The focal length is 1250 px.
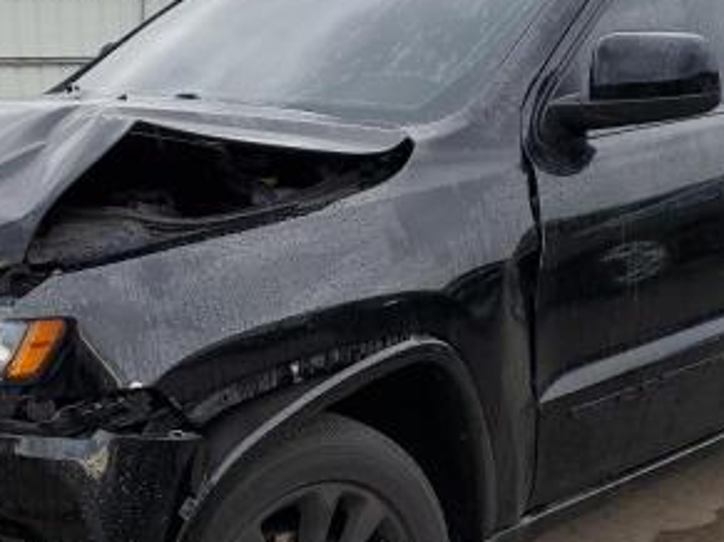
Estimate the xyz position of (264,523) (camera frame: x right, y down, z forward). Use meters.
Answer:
(-0.17, 0.45, 2.23)

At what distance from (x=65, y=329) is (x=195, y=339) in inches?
8.4

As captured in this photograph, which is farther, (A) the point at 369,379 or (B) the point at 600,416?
(B) the point at 600,416

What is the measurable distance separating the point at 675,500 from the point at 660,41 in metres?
1.98

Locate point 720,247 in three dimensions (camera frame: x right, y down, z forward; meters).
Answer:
(0.88, -0.06, 3.15)

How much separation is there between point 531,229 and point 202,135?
77 centimetres

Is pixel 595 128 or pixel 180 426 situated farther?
pixel 595 128

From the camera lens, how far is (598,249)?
9.14 feet

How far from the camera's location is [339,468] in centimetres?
226

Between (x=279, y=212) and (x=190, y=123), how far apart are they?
0.94ft

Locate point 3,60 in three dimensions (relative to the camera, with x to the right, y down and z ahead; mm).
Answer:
(-5192, -3043, 18044)

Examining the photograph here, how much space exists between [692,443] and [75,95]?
6.19ft

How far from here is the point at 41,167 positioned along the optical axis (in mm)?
2079

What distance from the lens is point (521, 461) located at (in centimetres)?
267

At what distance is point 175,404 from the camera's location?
1.96m

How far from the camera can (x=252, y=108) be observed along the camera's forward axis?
9.49 feet

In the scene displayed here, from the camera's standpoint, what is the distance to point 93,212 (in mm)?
2146

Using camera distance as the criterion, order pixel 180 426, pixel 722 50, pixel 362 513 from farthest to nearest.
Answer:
1. pixel 722 50
2. pixel 362 513
3. pixel 180 426

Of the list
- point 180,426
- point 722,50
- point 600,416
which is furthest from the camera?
point 722,50

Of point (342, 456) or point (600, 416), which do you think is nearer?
point (342, 456)

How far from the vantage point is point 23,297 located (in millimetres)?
1915

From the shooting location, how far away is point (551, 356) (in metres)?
2.71

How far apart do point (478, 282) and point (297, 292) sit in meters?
0.48
